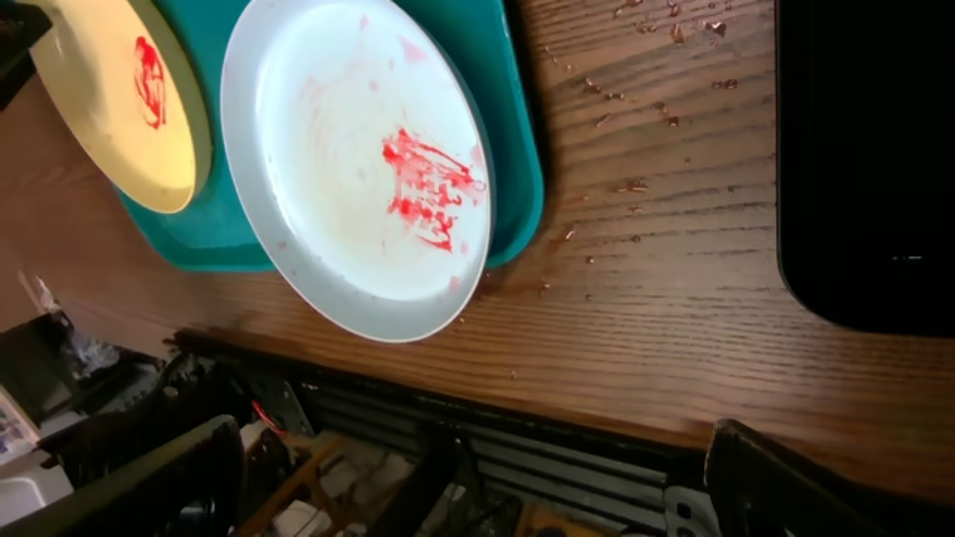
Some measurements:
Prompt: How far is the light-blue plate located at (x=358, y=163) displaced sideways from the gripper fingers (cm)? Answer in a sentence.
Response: The sideways correction needed to align the end effector with the light-blue plate located at (x=358, y=163) is 6.5cm left.

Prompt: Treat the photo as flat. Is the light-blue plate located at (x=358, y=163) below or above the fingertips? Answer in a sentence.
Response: In the photo, the light-blue plate located at (x=358, y=163) is above the fingertips.

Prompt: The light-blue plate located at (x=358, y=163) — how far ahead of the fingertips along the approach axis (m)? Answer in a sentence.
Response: The along-axis distance from the fingertips to the light-blue plate located at (x=358, y=163) works out to 0.196m.

